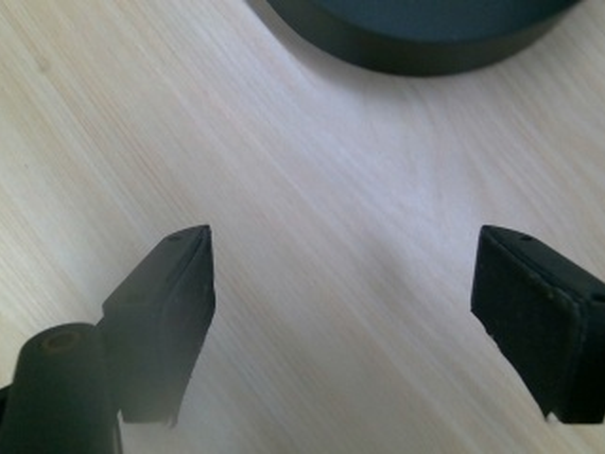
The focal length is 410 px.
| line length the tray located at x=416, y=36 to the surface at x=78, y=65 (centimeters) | 13.3 |
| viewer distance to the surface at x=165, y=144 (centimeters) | 16.4 |
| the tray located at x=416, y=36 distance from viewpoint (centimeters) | 13.3 |
